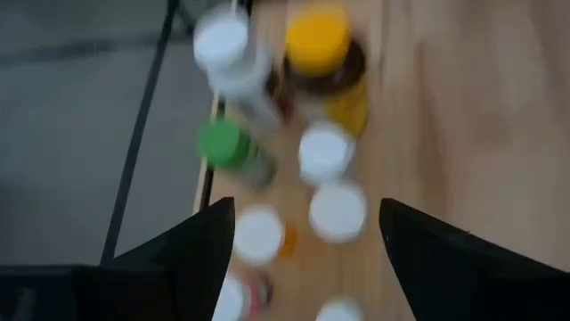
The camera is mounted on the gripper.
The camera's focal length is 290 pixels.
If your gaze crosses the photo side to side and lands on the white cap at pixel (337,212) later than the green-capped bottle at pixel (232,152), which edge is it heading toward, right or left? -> right
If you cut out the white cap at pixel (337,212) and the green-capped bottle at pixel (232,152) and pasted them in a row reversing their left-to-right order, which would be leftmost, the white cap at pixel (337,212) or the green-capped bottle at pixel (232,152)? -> the white cap
